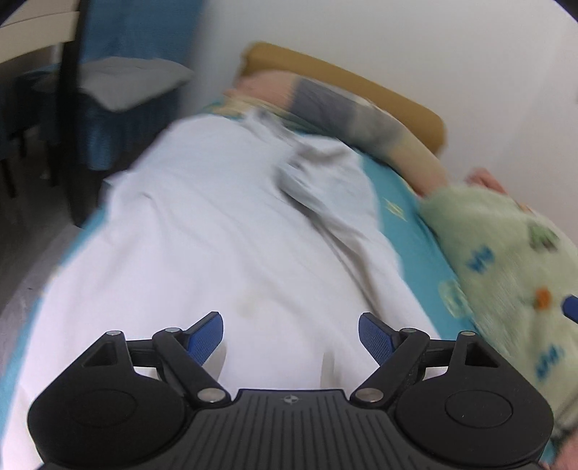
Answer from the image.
The pillow at (x=347, y=112) is how far from the shirt at (x=217, y=224), in mm? No need to be exact. Return JSON. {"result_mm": 508}
Based on this photo, what's the distance between the bed at (x=408, y=224) and the green blanket at (x=506, y=253), in mm? No need to be exact. Return JSON. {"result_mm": 201}
Now find how far the surface at (x=391, y=70) is from the surface at (x=375, y=272). Answer in mm. No need to be exact. Return JSON. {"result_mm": 963}
